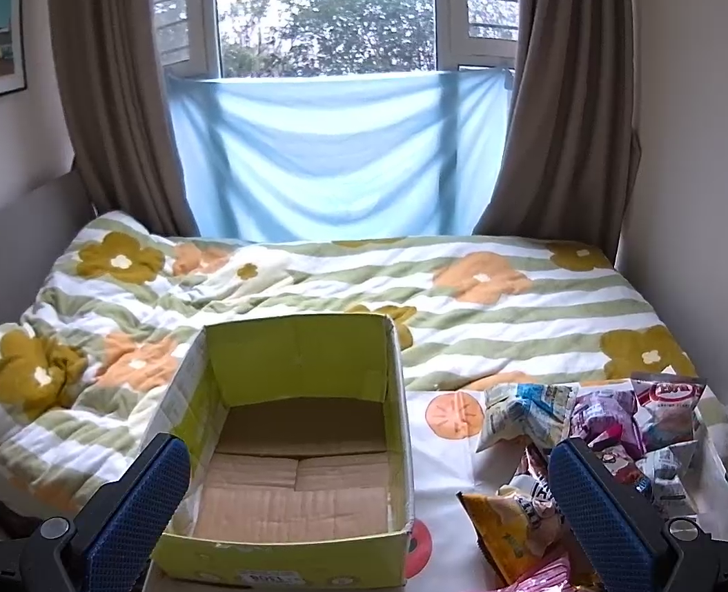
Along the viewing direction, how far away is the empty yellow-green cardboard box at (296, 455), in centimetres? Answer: 51.3
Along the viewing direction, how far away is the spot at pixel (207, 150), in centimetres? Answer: 145.7
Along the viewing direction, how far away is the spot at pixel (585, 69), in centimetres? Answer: 105.8
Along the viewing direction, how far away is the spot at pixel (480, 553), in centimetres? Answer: 39.0
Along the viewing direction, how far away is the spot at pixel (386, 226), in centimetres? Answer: 160.6
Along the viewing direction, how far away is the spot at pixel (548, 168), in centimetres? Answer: 131.3
